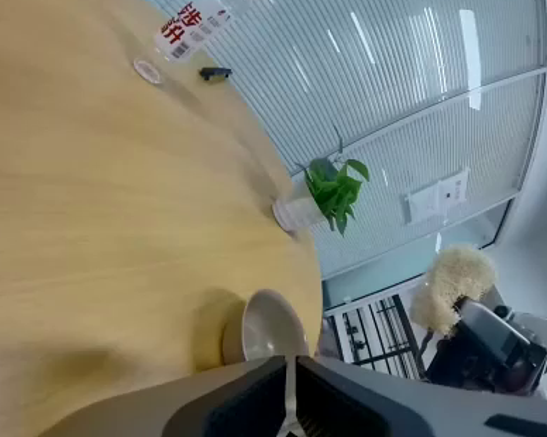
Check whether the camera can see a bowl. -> Yep
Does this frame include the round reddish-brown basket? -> Nope
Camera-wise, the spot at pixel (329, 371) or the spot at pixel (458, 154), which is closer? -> spot at pixel (329, 371)
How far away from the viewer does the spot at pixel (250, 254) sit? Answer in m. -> 0.316
